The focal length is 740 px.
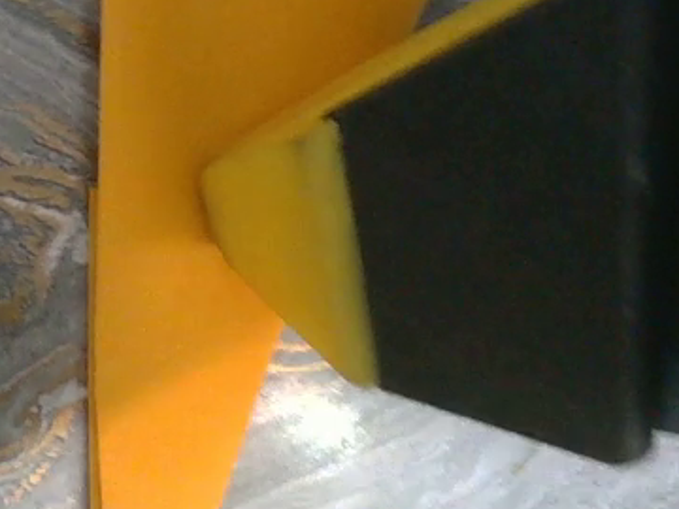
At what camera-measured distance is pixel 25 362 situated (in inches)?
4.16

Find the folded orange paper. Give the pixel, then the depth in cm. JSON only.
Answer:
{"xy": [212, 55], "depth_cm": 11.4}

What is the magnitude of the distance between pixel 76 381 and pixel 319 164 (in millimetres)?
54

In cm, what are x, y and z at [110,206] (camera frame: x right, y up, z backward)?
(-3.3, 0.7, -10.8)

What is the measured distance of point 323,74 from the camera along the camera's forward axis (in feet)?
0.412

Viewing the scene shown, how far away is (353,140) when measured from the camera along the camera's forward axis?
0.266 ft

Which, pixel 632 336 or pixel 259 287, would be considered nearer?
pixel 632 336

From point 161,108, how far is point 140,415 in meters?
0.047

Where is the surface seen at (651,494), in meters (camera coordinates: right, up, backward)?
(0.092, -0.071, -0.214)

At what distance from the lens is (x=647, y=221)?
0.242 ft

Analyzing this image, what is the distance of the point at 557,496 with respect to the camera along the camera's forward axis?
7.33 inches

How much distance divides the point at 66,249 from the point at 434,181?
57 mm

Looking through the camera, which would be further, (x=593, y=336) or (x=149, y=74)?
(x=149, y=74)

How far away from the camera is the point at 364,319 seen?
90mm

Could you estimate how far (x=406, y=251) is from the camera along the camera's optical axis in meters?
0.084

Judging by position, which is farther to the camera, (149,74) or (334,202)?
(149,74)

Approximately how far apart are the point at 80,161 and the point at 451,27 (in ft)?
0.182

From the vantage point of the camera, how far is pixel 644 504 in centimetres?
21.3
